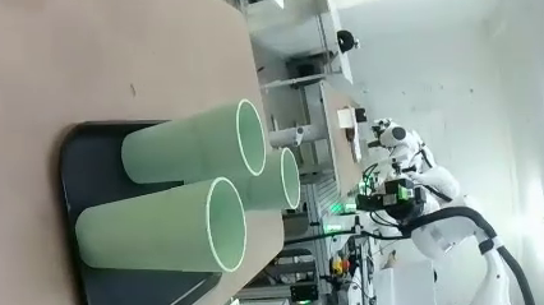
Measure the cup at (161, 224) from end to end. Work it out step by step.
Actual size: about 17.1 cm
Endpoints: (75, 224), (244, 224)
Size in the image = 244 - 75 = 169 px
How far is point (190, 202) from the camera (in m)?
0.395
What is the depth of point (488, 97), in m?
4.547
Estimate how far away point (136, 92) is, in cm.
60.8
